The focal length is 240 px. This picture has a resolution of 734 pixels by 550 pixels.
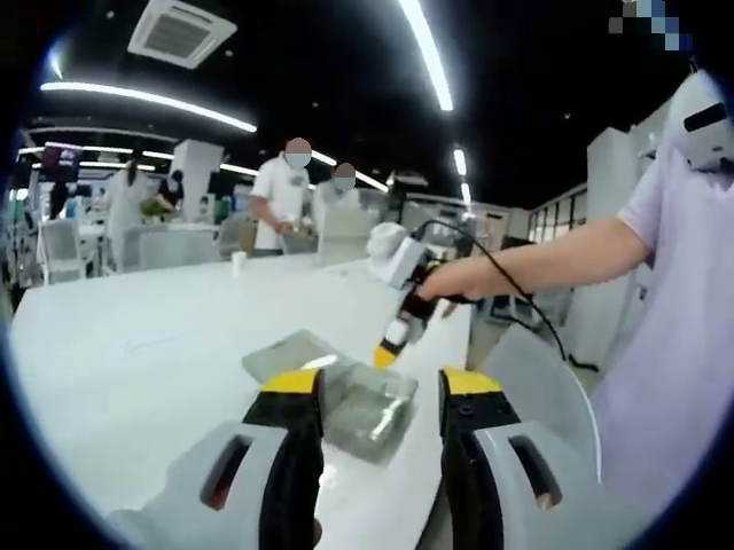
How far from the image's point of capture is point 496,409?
69mm

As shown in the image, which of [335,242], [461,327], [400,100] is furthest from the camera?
[400,100]

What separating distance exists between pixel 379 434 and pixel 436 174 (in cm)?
590.8

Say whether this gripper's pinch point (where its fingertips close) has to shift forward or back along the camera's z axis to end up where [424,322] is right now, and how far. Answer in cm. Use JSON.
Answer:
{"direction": "forward", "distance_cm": 18.0}

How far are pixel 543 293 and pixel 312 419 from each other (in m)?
2.565

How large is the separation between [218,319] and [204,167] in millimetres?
5411

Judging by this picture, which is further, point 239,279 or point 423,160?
point 423,160

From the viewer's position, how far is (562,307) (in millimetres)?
2182

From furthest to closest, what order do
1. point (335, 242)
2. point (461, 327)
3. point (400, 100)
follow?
point (400, 100)
point (335, 242)
point (461, 327)

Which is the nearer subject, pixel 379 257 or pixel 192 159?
pixel 379 257

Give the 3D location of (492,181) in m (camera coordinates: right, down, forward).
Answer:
(2.780, -2.036, 5.163)

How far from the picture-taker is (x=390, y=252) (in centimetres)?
30.6

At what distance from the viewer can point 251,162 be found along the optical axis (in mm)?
4535

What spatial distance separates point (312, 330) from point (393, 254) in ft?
1.289

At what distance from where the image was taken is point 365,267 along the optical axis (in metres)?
1.572

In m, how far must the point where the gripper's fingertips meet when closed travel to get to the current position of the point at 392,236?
0.197

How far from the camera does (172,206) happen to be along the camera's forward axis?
2660mm

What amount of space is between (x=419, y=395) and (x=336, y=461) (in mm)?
210

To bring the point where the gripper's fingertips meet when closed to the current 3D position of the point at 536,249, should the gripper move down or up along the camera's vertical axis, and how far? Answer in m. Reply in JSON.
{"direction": "up", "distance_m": 0.070}

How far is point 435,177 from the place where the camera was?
5.501 m

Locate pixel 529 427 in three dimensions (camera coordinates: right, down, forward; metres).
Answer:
(0.048, 0.051, 0.052)

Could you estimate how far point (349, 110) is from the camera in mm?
3250

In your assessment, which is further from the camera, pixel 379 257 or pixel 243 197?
pixel 243 197

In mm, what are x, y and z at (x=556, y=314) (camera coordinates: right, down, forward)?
(1924, 518, 2058)

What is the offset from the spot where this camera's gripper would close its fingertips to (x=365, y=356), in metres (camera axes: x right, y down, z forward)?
(-0.023, 0.151, 0.393)

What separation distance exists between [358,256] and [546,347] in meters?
1.531

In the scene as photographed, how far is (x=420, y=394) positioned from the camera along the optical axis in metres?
0.402
